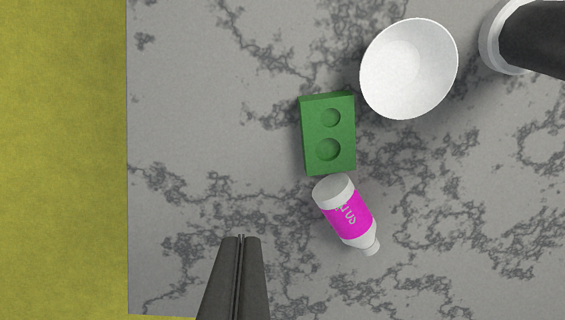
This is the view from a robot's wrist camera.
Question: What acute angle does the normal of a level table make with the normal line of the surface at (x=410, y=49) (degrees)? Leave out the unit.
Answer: 0

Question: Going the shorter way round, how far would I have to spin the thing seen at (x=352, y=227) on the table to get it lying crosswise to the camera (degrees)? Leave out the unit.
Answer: 58

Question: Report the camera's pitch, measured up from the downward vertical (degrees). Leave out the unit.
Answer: 26

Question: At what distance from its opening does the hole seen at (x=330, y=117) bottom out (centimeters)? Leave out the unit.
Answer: 0.5

